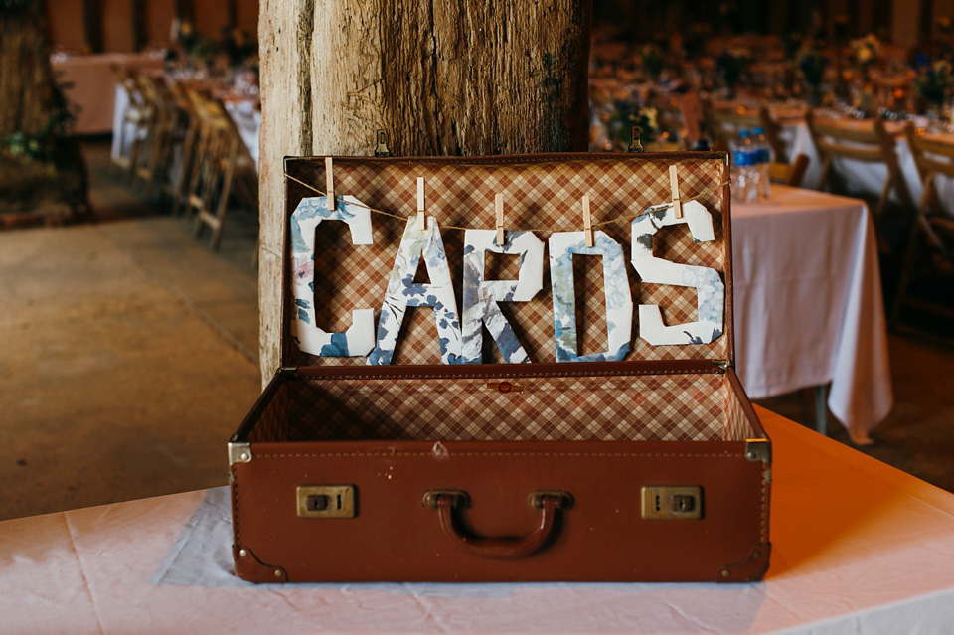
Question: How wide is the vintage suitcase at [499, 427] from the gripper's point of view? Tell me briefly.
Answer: Best guess: 59 cm.

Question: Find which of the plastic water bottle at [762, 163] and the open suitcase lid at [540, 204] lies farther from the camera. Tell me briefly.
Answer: the plastic water bottle

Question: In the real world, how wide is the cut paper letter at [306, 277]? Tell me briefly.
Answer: Probably around 11 cm.

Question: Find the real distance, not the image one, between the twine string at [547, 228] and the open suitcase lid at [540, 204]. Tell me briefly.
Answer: Approximately 3 cm.

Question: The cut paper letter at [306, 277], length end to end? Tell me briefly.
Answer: 20 cm, roughly.

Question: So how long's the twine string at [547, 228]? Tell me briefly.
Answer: Around 54 cm, longest side.

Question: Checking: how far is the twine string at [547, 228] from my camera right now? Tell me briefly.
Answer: It's 193 cm away.

